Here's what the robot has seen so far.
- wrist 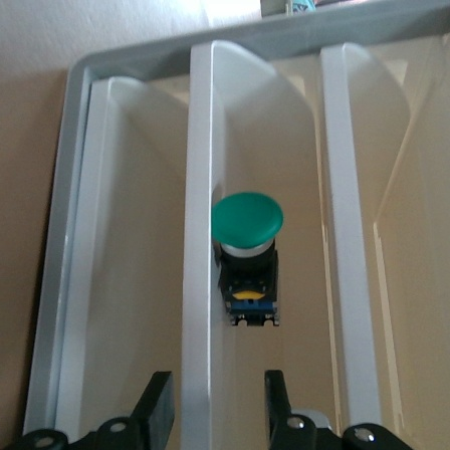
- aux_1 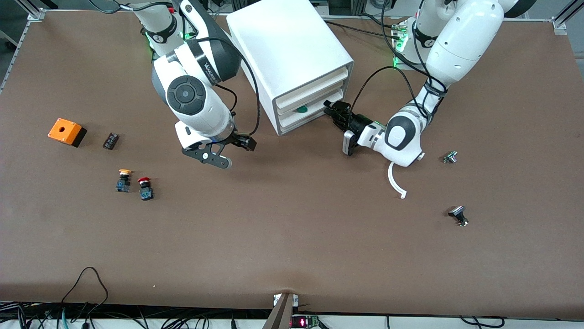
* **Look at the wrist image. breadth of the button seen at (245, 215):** 3.4 cm
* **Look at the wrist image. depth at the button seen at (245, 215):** 19.2 cm
